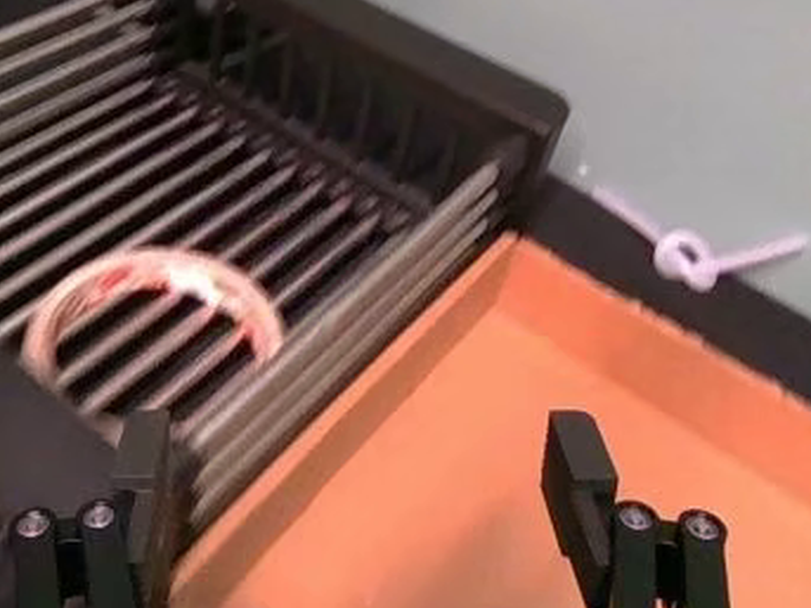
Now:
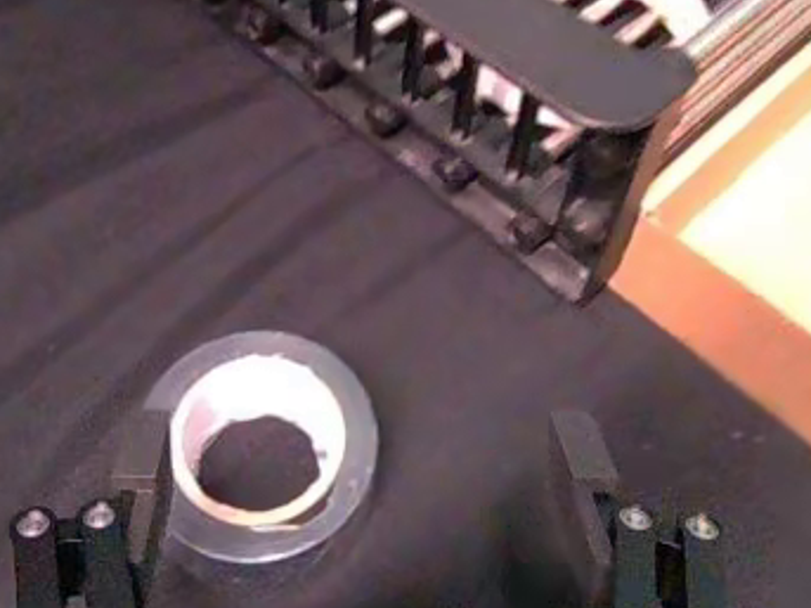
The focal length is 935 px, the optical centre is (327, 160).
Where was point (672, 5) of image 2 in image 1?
[258, 322]
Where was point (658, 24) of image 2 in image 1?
[243, 342]
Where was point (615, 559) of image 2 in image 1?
on the gripper
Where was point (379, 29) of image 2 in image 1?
out of view
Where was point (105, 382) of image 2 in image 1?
out of view
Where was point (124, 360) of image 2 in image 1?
out of view
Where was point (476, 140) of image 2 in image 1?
hidden
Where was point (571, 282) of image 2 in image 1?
out of view
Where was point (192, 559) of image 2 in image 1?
out of view
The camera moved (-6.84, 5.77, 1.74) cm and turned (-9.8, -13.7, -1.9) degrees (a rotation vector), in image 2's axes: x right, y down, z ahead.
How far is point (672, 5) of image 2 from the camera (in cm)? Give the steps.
Match in image 1: (258, 322)
Lens distortion: small
Corrected for the turn = (258, 322) rotated by (9.8, 13.7, 1.9) degrees = (480, 162)
Shift in x = 480 − 672 = -192 px
Pixels from centre = 480 − 327 = 153 px
Depth = (focal length × move right − pixels from centre × move ahead) ÷ shift = (935 × (-6.84) − 153 × 1.74) ÷ (-192) = (-6395.4 − 266.22) ÷ (-192) = -6661.62 ÷ (-192) = 34.7 cm
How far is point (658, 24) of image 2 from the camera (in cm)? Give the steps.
Match in image 1: (243, 342)
Lens distortion: small
Corrected for the turn = (243, 342) rotated by (9.8, 13.7, 1.9) degrees = (465, 181)
Shift in x = 465 − 658 = -193 px
Pixels from centre = 465 − 327 = 138 px
Depth = (focal length × move right − pixels from centre × move ahead) ÷ shift = (935 × (-6.84) − 138 × 1.74) ÷ (-193) = (-6395.4 − 240.12) ÷ (-193) = -6635.52 ÷ (-193) = 34.4 cm
